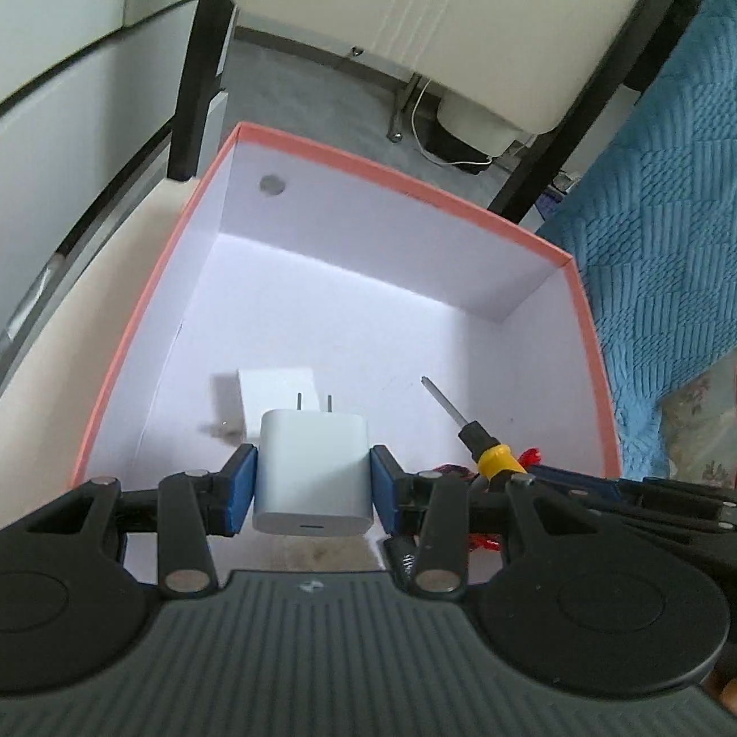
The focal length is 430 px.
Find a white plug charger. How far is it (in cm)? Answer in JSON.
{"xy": [313, 485], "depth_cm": 14.1}
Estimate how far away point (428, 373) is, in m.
0.37
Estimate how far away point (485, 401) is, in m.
0.37
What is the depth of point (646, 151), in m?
0.24
